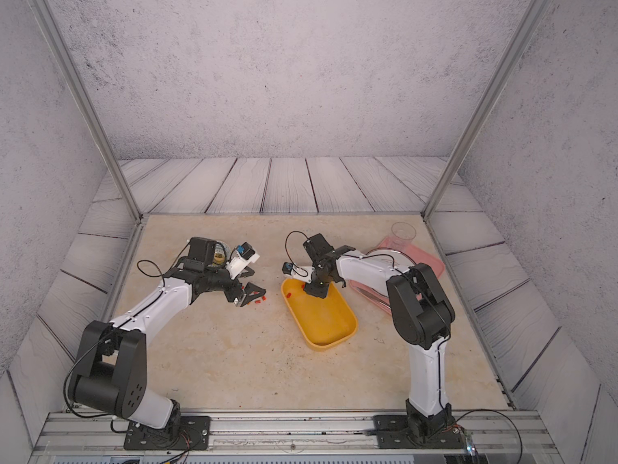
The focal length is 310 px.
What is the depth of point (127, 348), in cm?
44.0
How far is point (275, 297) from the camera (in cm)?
99.4
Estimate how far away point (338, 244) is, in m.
1.151
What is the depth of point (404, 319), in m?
0.549
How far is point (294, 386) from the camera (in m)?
0.823
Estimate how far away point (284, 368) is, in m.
0.852
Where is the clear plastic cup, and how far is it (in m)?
(403, 235), 1.104 m
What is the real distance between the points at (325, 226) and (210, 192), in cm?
46.9
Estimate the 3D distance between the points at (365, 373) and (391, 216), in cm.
64.6
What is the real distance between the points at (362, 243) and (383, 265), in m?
0.532
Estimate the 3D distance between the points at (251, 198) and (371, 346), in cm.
67.7
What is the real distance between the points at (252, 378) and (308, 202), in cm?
69.1
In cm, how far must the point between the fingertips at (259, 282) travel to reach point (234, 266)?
11.1
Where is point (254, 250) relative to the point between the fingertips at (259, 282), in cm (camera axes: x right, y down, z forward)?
-1.2, -9.1, -7.9
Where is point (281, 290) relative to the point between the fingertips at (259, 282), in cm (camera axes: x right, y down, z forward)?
6.4, 3.9, 9.9
